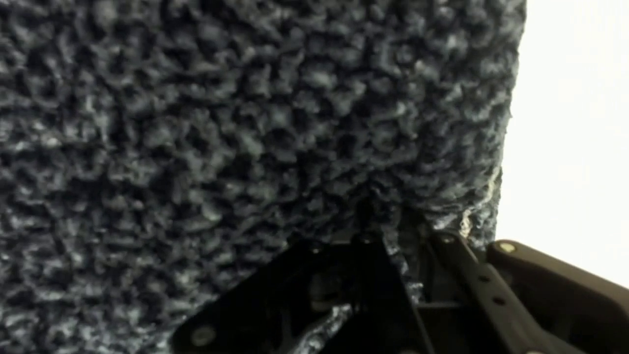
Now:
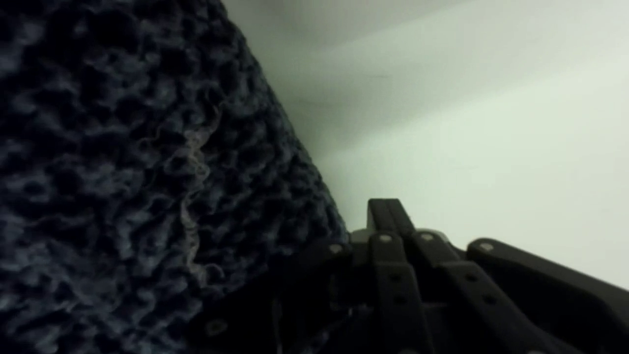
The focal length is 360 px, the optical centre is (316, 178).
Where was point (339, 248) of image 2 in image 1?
on the gripper
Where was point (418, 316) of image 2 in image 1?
on the gripper
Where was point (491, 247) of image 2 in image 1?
on the gripper
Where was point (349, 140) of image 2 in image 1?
hidden
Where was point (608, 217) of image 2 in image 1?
[530, 183]
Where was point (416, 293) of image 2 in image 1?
on the gripper
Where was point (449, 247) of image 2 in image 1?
on the gripper
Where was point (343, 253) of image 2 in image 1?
on the gripper
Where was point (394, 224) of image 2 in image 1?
on the gripper
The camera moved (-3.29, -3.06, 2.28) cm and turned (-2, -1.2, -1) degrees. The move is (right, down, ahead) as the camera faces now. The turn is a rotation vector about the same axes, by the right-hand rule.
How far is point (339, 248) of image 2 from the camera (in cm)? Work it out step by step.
In image 1: it moves with the camera, so can't triangulate
Depth by eye ≈ 11.9 cm
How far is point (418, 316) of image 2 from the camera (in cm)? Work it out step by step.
In image 1: it moves with the camera, so can't triangulate
Depth by eye ≈ 8.3 cm
